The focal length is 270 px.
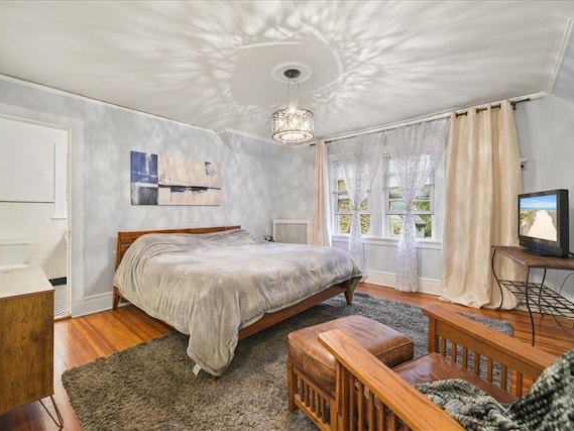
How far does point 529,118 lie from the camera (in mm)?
3241

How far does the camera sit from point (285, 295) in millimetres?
2355

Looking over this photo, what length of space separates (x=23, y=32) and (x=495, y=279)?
16.5 feet

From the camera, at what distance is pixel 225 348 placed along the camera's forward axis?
1825mm

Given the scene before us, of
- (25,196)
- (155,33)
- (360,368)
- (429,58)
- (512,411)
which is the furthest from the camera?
(25,196)

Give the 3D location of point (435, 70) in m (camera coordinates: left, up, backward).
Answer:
(-1.39, 1.36, -2.58)

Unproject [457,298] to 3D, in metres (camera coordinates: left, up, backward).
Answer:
(-2.15, -1.05, -3.48)

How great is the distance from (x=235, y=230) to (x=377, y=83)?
9.06 feet

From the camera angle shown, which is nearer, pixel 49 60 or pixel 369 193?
pixel 49 60

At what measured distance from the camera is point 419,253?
13.1ft

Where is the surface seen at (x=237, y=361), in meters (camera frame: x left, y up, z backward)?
(0.38, -1.12, -2.06)

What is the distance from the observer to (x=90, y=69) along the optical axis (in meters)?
2.47

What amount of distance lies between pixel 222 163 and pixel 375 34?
3.00 m

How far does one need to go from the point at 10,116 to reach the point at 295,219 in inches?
157

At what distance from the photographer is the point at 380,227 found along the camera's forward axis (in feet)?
14.3

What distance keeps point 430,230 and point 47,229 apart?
5876 millimetres

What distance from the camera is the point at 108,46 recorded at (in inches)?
83.8

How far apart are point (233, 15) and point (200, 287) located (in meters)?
1.91

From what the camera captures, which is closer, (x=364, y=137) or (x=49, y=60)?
(x=49, y=60)

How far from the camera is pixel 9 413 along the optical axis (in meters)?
1.55

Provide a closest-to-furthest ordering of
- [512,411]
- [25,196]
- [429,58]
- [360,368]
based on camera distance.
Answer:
1. [512,411]
2. [360,368]
3. [429,58]
4. [25,196]

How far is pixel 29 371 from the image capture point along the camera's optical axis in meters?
1.37

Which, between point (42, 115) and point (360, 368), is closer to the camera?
point (360, 368)
